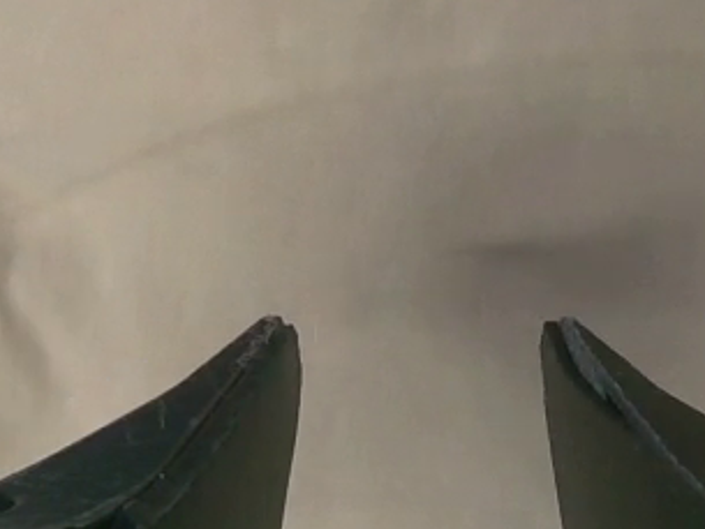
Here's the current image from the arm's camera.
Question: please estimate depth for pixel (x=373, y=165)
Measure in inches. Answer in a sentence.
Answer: Pixel (x=373, y=165) has a depth from the camera of 7.0 in.

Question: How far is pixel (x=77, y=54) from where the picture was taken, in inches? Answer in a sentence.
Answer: The range from the camera to pixel (x=77, y=54) is 7.6 in.

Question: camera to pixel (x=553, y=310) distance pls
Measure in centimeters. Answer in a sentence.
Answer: Relative to the camera, pixel (x=553, y=310) sits at a depth of 17.3 cm.

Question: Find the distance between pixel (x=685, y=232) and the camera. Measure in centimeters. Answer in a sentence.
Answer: From the viewpoint of this photo, pixel (x=685, y=232) is 16.0 cm away.

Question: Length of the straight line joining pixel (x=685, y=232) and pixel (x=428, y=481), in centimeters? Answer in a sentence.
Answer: Going straight from pixel (x=685, y=232) to pixel (x=428, y=481) covers 7.5 cm.

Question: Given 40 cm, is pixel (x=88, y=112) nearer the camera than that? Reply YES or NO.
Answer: YES.

